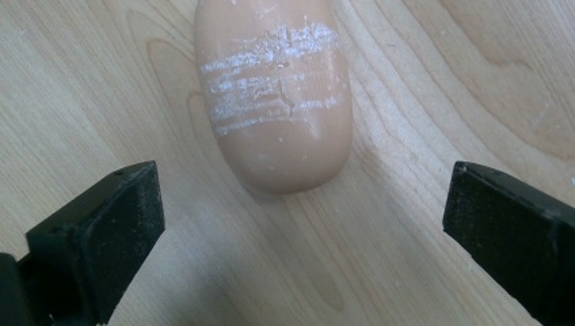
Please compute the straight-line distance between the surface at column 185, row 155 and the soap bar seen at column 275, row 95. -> 0.057 m
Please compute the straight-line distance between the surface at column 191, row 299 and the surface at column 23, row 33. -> 0.145 m
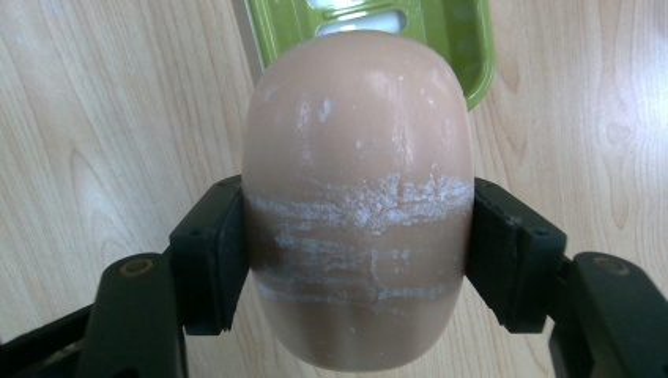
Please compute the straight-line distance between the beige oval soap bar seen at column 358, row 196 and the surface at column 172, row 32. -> 0.138 m
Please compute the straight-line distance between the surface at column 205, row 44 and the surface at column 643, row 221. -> 0.254 m
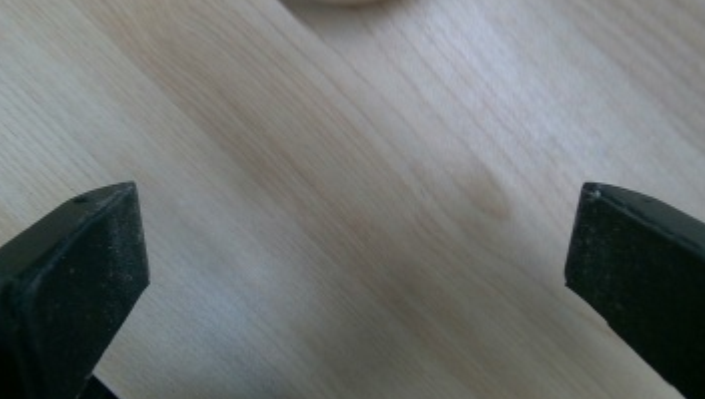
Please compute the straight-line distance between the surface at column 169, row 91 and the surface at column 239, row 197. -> 0.036 m
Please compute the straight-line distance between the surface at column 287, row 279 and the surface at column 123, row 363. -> 0.059 m
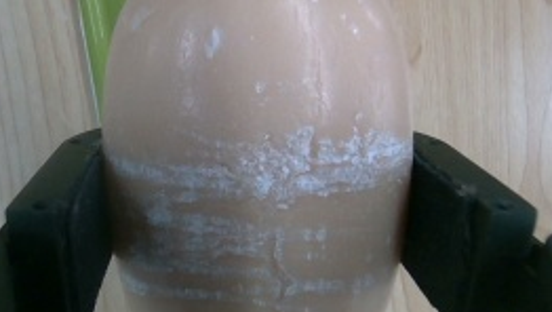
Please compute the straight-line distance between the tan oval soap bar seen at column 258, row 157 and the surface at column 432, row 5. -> 0.152 m
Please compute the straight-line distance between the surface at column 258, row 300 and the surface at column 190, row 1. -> 0.045 m
